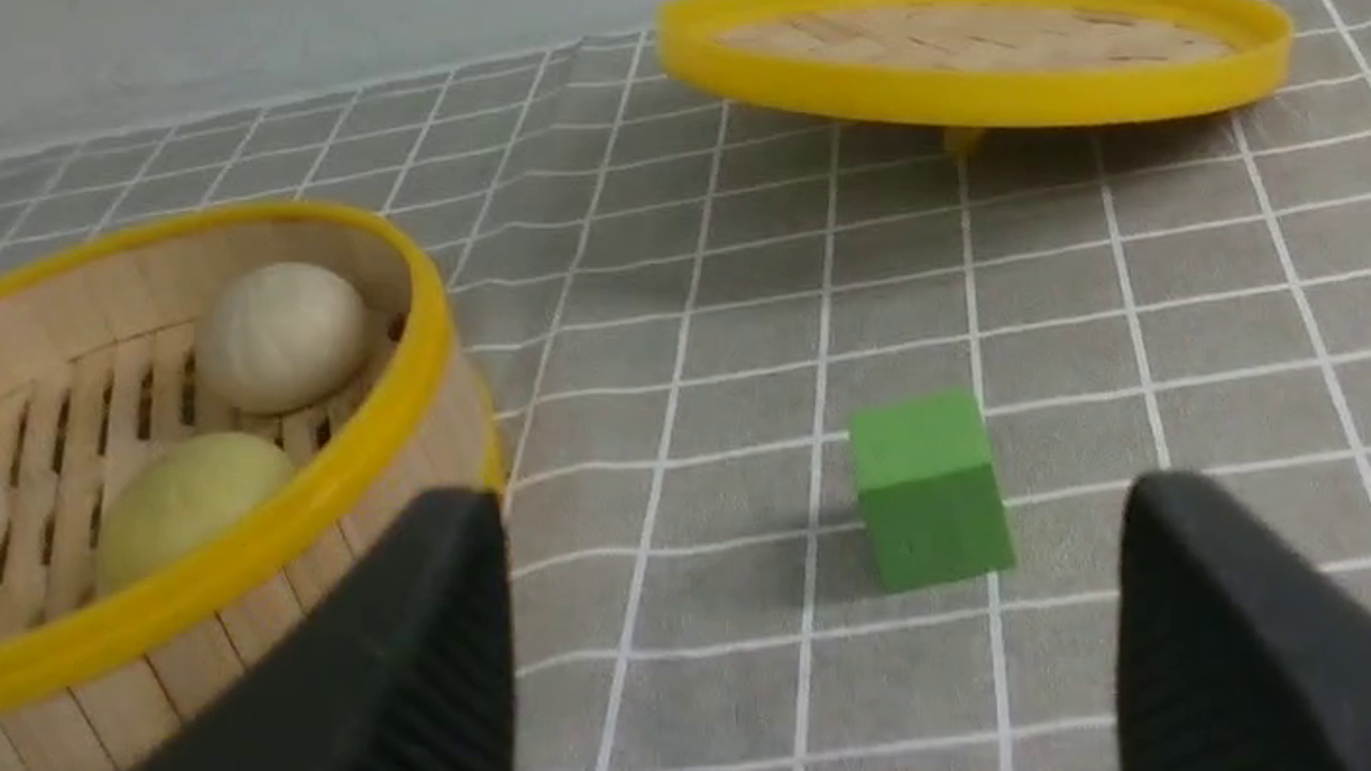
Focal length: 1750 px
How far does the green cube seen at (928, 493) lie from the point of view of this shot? 434 millimeters
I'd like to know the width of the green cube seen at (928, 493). 34 millimeters
